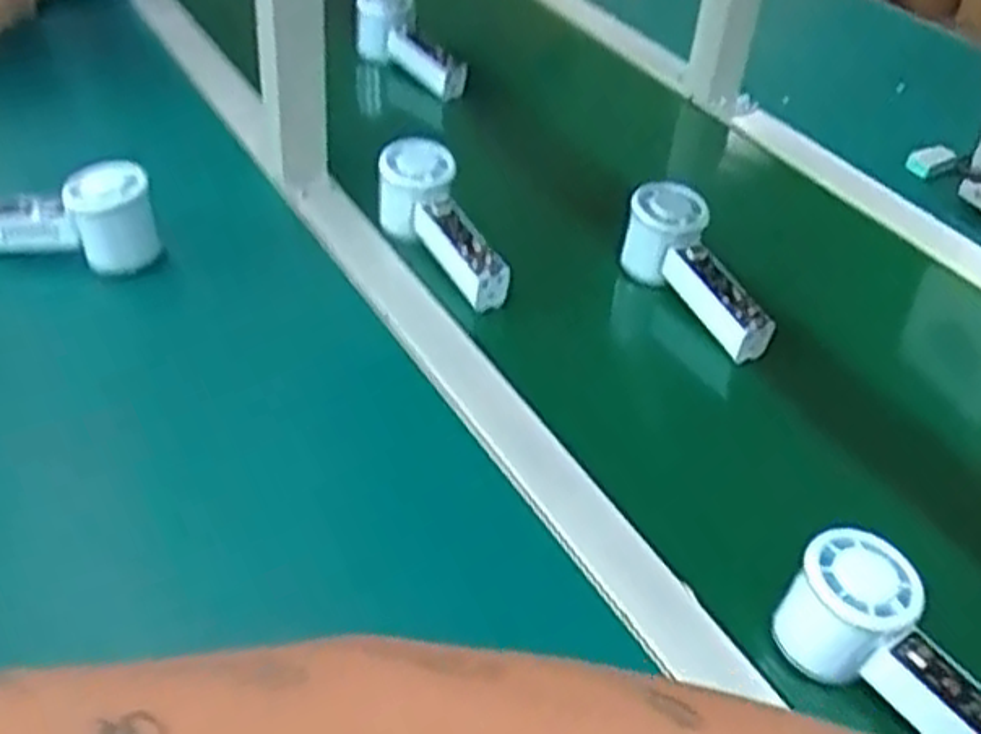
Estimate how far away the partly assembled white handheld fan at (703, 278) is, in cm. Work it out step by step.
Edges: (629, 206), (776, 327)
Physical span ~ 13.7 cm
Apparent span = sqrt((776 - 629)**2 + (327 - 206)**2) = 190 px
Focal length ~ 1030 px
Distance from the camera = focal length * physical span / apparent span = 1030 * 13.7 / 190 = 74.3 cm
